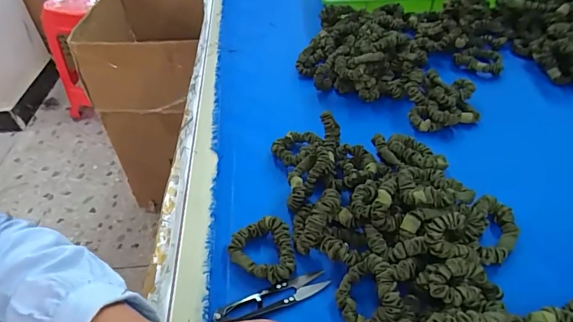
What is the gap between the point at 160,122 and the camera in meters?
1.081

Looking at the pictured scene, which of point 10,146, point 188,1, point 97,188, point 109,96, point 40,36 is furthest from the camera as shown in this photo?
point 40,36

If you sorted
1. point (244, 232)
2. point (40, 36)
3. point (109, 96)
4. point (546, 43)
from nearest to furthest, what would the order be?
point (244, 232), point (546, 43), point (109, 96), point (40, 36)

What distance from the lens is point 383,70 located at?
22.30 inches

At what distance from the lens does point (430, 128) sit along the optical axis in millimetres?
492

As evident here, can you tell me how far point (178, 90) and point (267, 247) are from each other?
2.353ft

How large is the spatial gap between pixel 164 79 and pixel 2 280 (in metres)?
0.783

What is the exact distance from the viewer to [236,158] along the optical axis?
484 mm

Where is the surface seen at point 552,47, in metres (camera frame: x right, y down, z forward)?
(0.368, -0.157, 0.552)

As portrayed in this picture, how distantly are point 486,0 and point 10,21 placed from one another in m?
1.779

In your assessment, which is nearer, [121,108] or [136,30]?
[121,108]

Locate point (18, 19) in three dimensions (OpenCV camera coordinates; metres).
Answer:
(-1.132, -0.596, 1.679)

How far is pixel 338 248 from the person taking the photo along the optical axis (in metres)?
0.353

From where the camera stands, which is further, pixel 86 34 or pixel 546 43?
pixel 86 34

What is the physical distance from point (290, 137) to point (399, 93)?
0.175 meters

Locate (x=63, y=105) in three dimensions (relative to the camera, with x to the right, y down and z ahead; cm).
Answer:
(-100.4, -24.9, 179.0)

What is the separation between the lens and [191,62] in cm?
95.0

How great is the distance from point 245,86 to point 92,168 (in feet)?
3.659

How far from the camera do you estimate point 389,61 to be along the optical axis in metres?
0.575

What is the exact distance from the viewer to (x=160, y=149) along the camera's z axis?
1138 millimetres

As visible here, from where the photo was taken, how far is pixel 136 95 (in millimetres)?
1026

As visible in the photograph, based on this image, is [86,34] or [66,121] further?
[66,121]

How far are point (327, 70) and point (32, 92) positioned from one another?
5.538 ft
